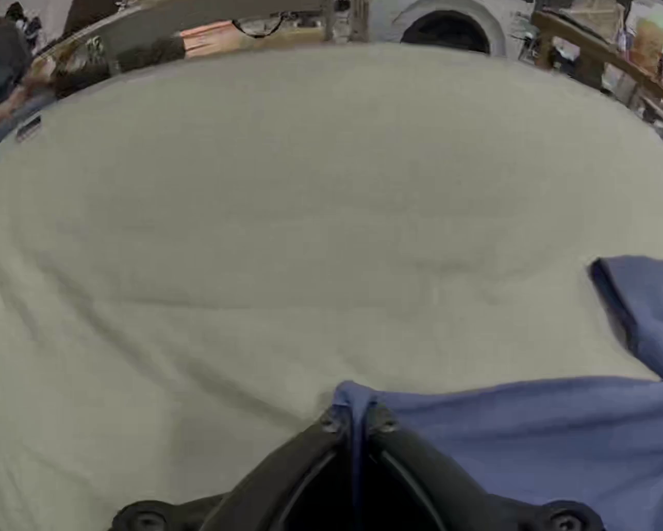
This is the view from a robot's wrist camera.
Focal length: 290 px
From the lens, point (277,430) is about 4.3 in away.
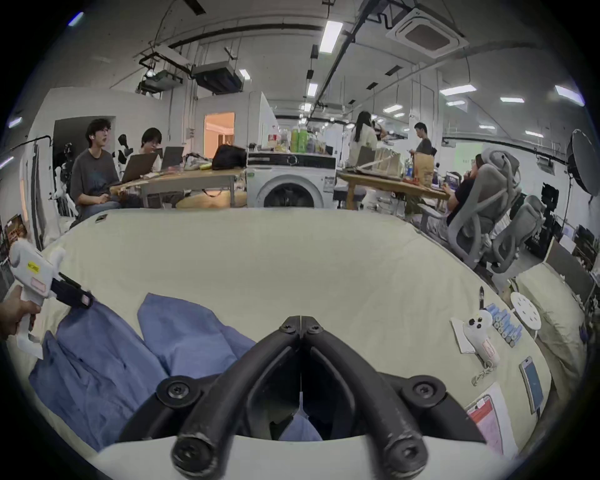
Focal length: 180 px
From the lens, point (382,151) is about 44.3 in away.
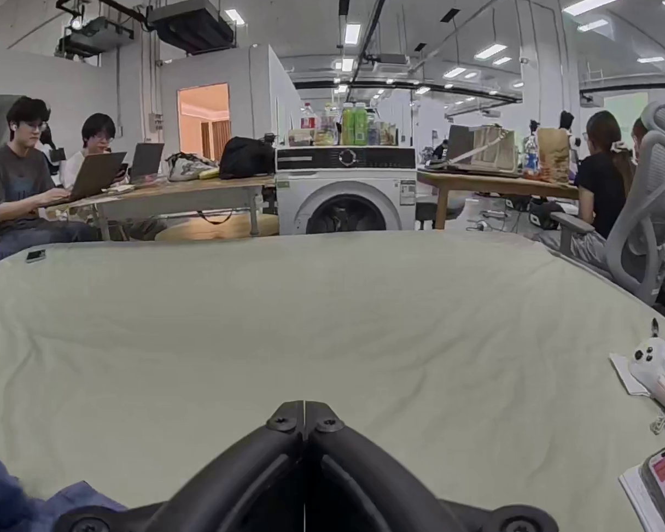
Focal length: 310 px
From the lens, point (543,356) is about 13.9 in away.
